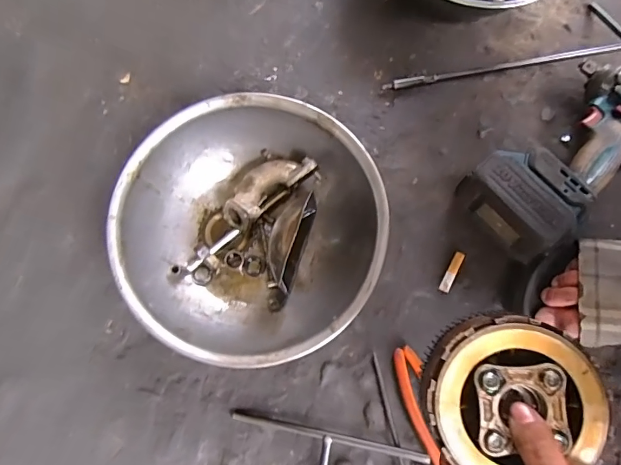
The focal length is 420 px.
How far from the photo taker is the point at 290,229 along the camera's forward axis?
1.366 ft

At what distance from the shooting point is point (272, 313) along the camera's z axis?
0.452 m

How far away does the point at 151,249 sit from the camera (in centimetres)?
44.3

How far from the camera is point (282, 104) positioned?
0.435m

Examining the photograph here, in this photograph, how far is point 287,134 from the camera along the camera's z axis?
1.515 ft

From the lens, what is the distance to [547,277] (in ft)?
1.506

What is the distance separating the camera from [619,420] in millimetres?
439

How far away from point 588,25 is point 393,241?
15.81 inches

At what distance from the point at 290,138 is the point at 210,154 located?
0.302 ft

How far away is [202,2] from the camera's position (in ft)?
1.815

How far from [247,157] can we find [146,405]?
0.287m

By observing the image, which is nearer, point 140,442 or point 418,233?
point 140,442

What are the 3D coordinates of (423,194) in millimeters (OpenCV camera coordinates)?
(134, -45, 504)

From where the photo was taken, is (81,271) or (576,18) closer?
(81,271)

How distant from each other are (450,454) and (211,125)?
0.367 m

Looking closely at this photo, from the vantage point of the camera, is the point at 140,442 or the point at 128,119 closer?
the point at 140,442

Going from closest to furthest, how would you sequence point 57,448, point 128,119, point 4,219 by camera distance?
point 57,448
point 4,219
point 128,119

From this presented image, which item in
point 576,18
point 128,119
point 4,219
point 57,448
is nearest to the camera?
point 57,448

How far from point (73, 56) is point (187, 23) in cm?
14.7

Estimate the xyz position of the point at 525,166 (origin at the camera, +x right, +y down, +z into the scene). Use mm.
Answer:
(220, -67, 434)

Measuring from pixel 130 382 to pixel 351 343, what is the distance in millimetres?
235

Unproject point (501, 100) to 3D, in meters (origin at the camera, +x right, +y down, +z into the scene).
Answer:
(0.240, -0.166, 0.533)

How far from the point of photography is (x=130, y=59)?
1.750ft
